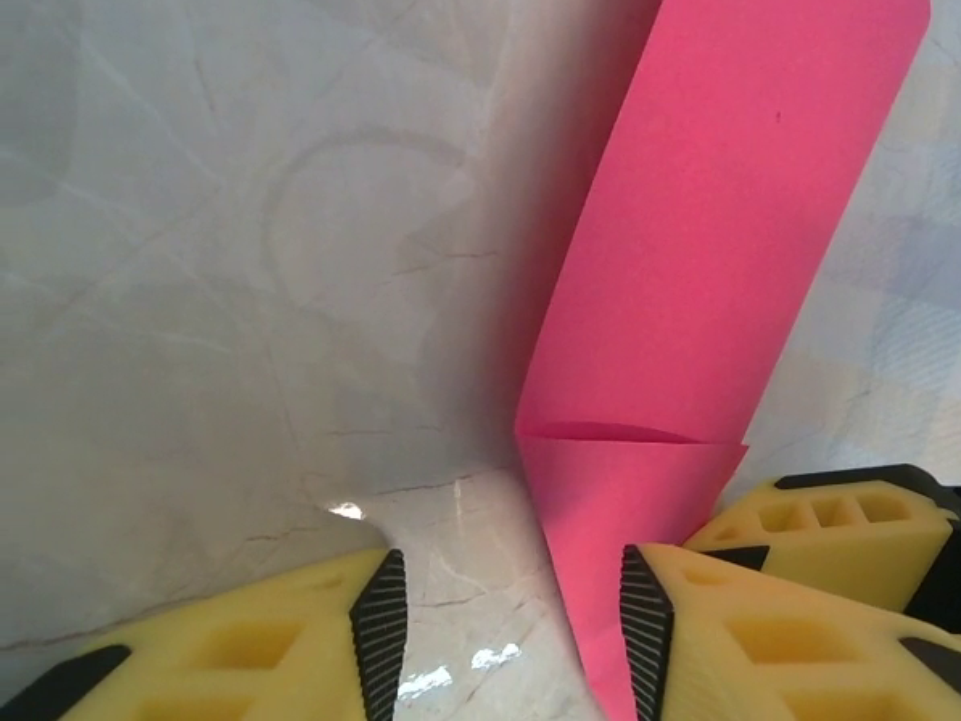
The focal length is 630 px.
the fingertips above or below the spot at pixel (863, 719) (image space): above
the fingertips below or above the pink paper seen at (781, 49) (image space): below
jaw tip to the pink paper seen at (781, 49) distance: 10.4cm
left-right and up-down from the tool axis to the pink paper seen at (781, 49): 5.0cm right and 6.9cm up
